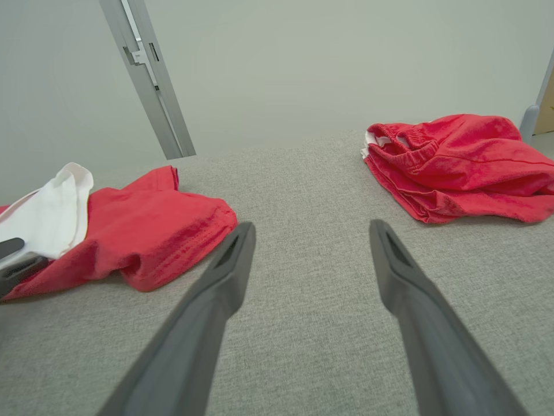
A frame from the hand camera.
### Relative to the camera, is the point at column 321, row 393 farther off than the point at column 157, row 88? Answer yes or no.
No

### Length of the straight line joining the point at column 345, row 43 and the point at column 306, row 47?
Approximately 9 centimeters.

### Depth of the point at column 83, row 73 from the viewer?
62 centimeters from the camera.

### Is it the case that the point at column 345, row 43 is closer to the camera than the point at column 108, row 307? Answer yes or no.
No

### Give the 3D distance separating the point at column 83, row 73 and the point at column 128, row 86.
9 centimeters

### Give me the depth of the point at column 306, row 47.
I'd estimate 62 centimeters.

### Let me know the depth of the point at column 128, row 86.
Roughly 64 centimeters from the viewpoint.

